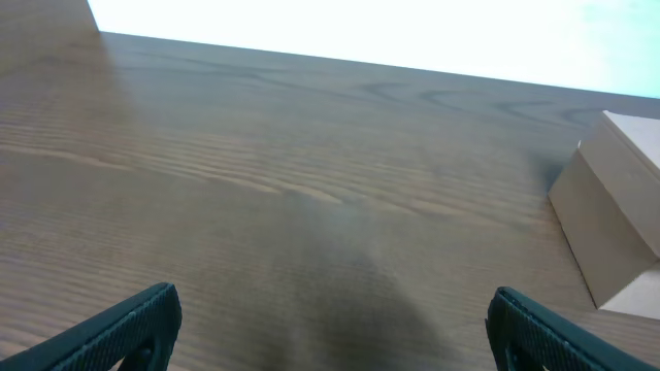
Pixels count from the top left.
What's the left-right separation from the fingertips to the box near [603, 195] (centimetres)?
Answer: To line the gripper up with the box near [603, 195], it needs to move 21.7 cm right.
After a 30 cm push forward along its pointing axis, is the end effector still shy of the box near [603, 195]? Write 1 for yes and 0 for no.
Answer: 0
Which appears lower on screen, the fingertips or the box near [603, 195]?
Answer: The fingertips are lower in the shot.
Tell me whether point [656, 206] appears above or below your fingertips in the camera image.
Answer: In the camera image, point [656, 206] is above the fingertips.
